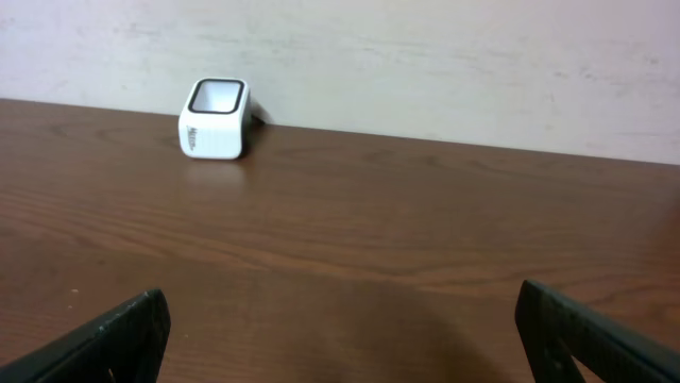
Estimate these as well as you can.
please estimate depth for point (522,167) 0.541 m
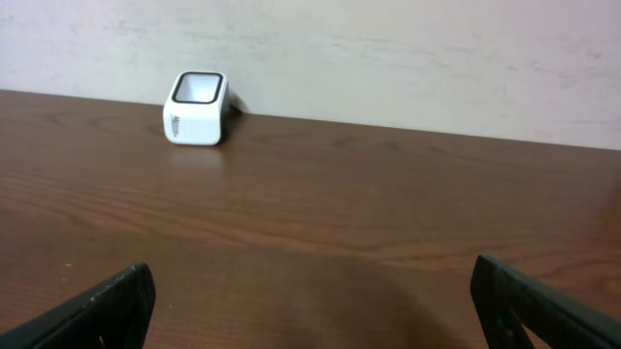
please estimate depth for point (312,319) 0.266 m
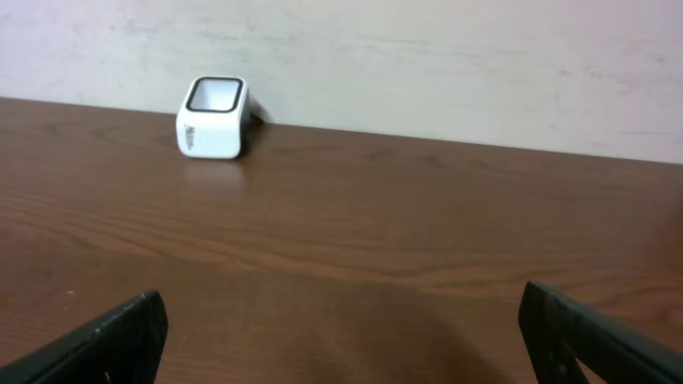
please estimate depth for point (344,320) 0.290 m
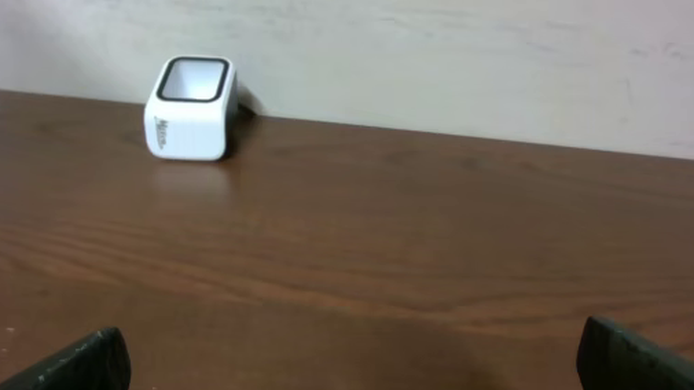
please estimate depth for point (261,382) 0.275 m
